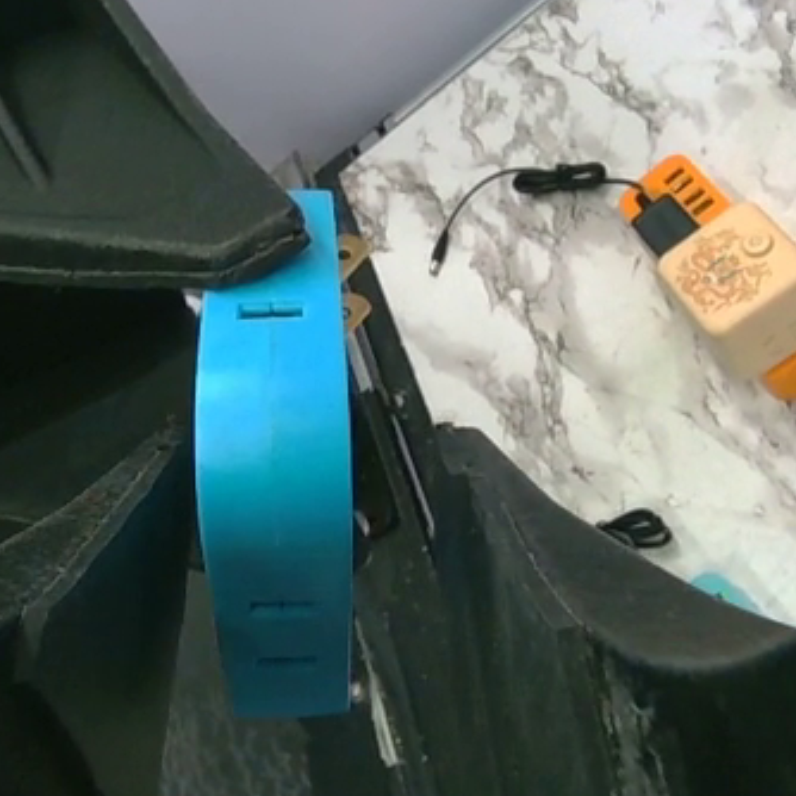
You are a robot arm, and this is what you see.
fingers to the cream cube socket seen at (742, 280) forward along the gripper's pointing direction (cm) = 21.0
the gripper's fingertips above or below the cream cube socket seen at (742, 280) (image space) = below
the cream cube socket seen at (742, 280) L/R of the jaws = right
